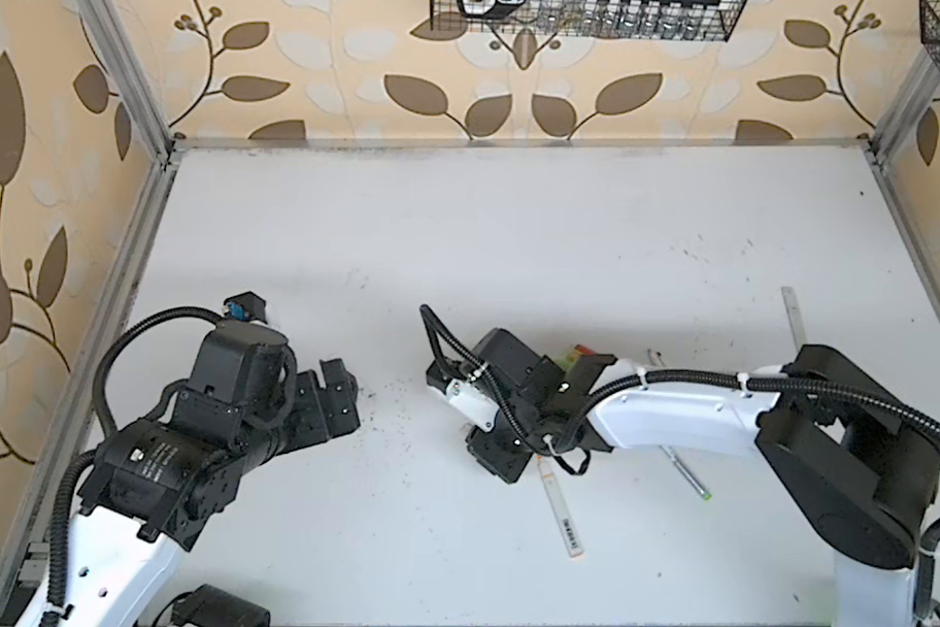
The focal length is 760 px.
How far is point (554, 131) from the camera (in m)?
1.265
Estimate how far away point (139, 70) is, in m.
1.183
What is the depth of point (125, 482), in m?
0.496
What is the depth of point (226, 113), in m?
1.243
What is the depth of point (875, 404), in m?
0.516
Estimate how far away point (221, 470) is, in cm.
52.0
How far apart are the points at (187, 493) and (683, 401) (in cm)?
35.9
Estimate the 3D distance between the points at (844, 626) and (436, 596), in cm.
40.3
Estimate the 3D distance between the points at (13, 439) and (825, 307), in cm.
104.1
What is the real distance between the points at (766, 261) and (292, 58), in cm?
76.9
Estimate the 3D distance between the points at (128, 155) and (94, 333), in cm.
29.6
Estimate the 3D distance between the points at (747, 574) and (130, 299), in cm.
87.5
